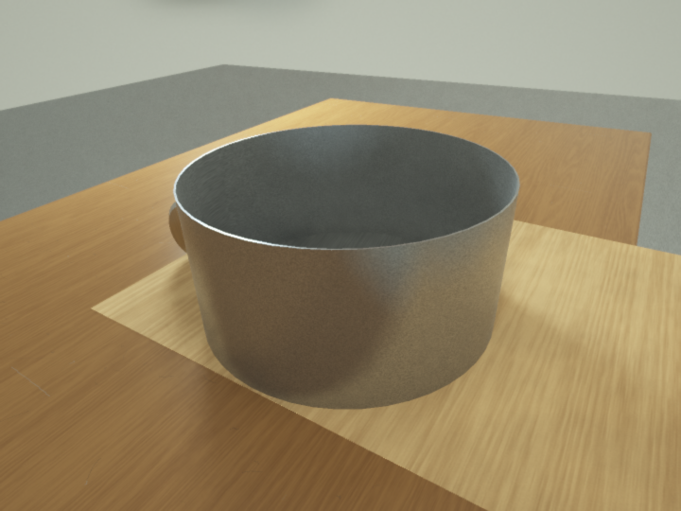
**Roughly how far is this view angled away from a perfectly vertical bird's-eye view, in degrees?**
60 deg.

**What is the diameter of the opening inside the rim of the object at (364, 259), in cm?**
19.4 cm.

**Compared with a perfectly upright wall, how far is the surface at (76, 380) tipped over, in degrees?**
90 deg.

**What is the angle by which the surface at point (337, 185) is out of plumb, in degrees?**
0 deg.

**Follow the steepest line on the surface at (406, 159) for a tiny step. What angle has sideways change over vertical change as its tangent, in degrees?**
0 deg.

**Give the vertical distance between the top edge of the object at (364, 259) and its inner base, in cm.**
9.3 cm.

